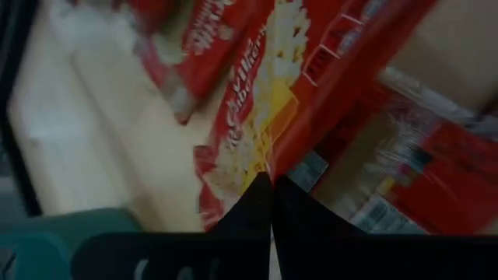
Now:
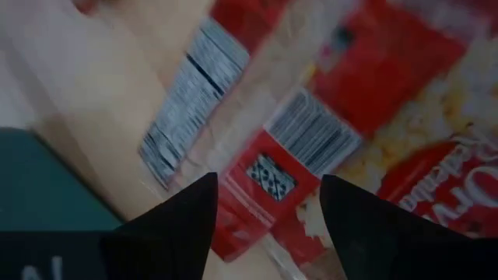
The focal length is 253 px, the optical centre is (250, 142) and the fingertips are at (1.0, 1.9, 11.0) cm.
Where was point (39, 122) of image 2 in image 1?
[130, 201]
